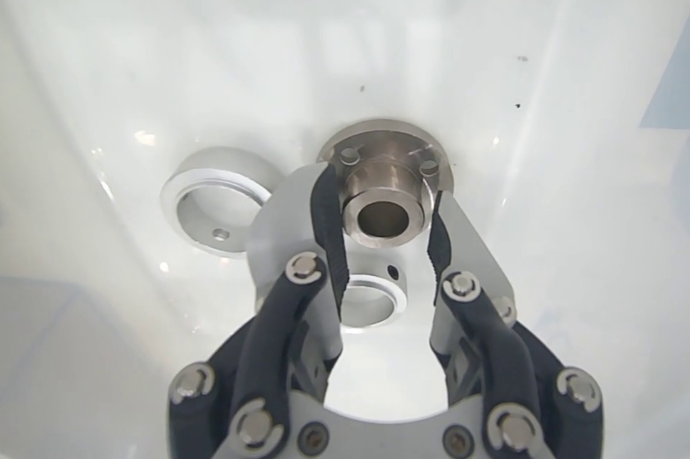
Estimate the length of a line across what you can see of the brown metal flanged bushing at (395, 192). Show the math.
Physical size ≈ 4.8 cm
Endpoints: (368, 120), (412, 238)
Size in the image = sqrt((412 - 368)^2 + (238 - 120)^2) = 126 px
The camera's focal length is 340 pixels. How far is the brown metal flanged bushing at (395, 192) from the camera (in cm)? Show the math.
Depth = focal length * physical size / size in the image = 340 * 4.8 / 126 = 13.0 cm
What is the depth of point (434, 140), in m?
0.13
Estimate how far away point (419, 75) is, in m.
0.11
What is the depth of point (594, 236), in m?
0.17
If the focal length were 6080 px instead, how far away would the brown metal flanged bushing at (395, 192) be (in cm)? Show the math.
Depth = focal length * physical size / size in the image = 6080 * 4.8 / 126 = 231.6 cm
